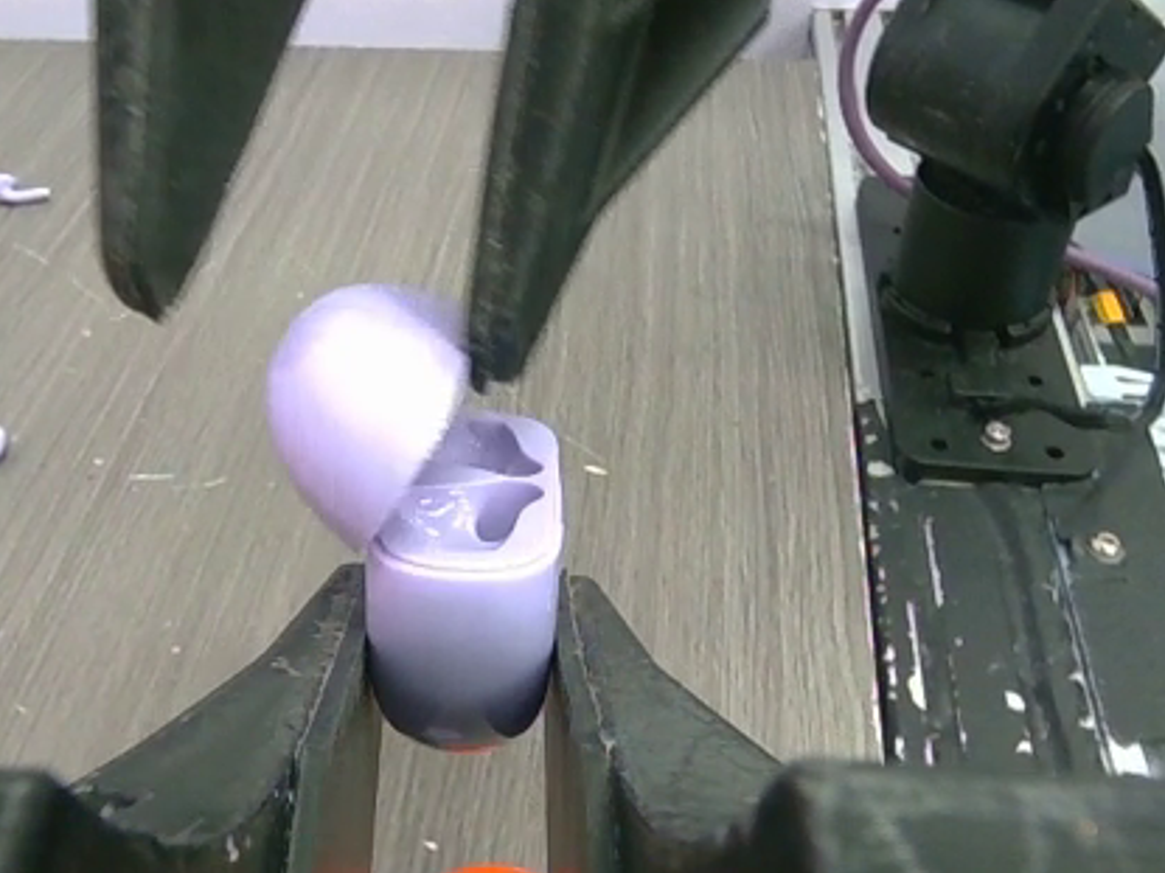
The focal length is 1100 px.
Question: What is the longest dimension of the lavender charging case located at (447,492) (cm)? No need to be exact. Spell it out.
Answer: five centimetres

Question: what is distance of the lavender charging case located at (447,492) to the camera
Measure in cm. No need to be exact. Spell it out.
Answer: twelve centimetres

